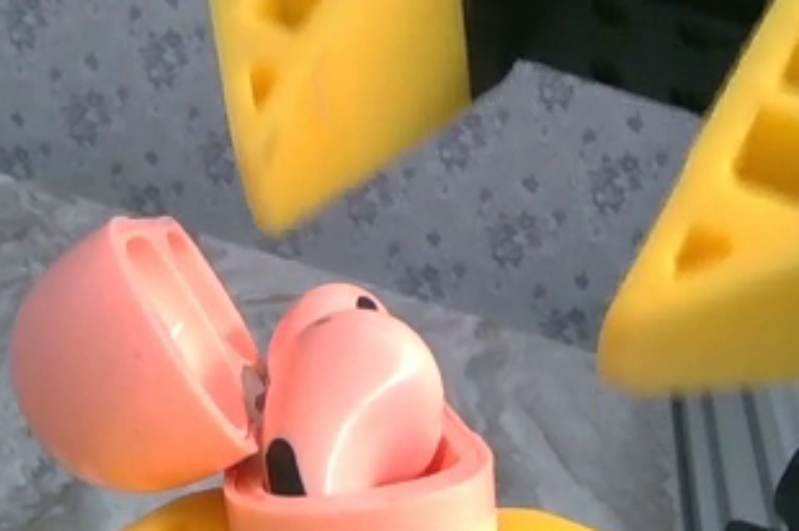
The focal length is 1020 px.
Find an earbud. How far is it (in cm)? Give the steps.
Location: (356, 387)
Opposite edges: (269, 390), (442, 390)
Size in the image = 442 - 269 = 173 px
Actual size ~ 1.4 cm
Depth = focal length * actual size / size in the image = 1020 * 1.4 / 173 = 8.3 cm
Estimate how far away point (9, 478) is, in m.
0.490
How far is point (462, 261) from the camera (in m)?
0.779
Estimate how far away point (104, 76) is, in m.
0.786
